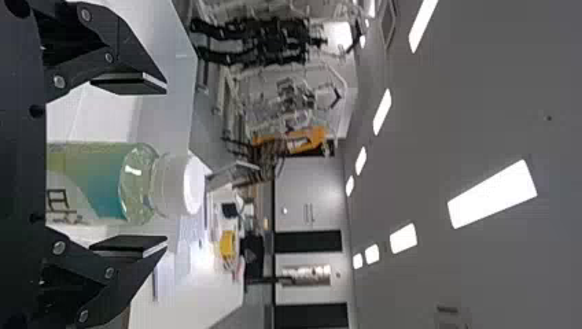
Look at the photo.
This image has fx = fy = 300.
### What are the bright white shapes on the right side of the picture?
They are lit ceiling lights.

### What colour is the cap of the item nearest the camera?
White

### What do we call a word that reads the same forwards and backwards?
It is called a palindrome.

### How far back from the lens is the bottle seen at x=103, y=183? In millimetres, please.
173

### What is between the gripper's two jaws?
A bottle of greenish liquid

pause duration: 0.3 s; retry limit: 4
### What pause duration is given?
0.3 s

